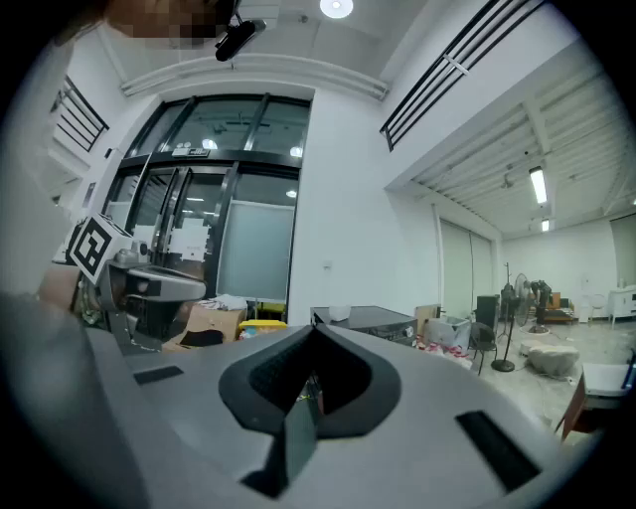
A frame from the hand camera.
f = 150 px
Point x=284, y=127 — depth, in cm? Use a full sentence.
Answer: Relative to the camera, point x=284, y=127 sits at a depth of 225.0 centimetres.
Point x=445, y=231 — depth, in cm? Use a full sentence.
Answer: Relative to the camera, point x=445, y=231 sits at a depth of 253.5 centimetres.
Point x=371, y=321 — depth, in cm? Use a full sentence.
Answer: Relative to the camera, point x=371, y=321 sits at a depth of 81.3 centimetres.
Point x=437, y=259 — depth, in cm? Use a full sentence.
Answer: Relative to the camera, point x=437, y=259 sits at a depth of 214.0 centimetres.
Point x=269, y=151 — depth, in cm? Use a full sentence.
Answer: Relative to the camera, point x=269, y=151 sits at a depth of 211.1 centimetres.
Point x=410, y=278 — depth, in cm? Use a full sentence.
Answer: Relative to the camera, point x=410, y=278 sits at a depth of 193.3 centimetres.
